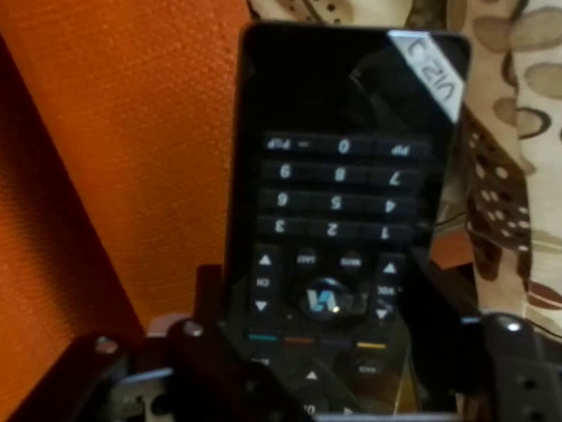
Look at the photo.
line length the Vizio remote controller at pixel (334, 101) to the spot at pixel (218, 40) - 2.7 inches.
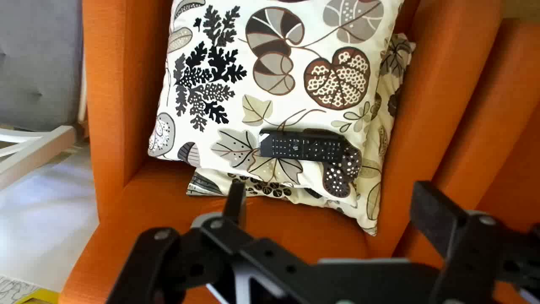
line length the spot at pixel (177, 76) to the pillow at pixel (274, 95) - 7.8 inches.
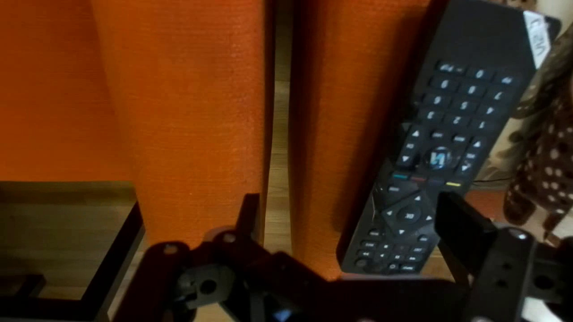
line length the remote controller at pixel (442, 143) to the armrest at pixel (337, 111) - 2.2 inches.
